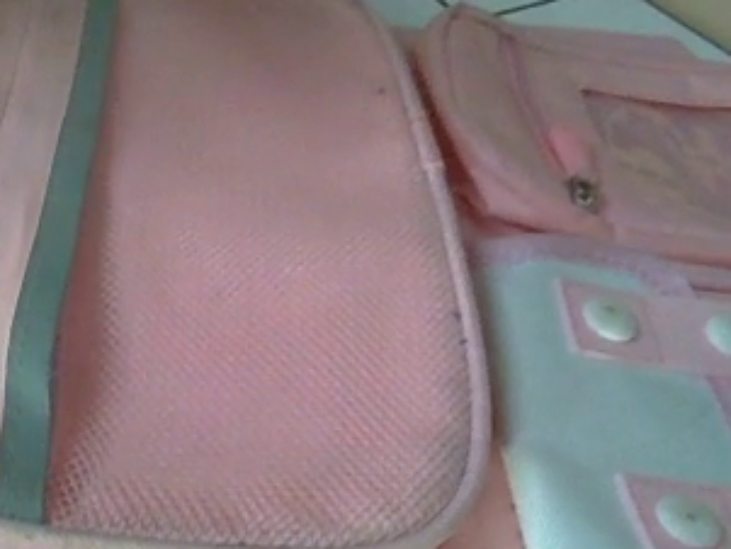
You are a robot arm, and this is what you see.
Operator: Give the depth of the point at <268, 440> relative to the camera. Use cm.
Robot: approximately 18.4 cm
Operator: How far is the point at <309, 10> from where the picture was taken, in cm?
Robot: approximately 32.1 cm
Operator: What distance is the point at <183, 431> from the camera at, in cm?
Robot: approximately 18.4 cm
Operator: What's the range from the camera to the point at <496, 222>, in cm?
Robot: approximately 29.1 cm
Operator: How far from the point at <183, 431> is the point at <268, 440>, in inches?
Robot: approximately 0.7 in
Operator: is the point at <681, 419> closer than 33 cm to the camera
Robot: yes
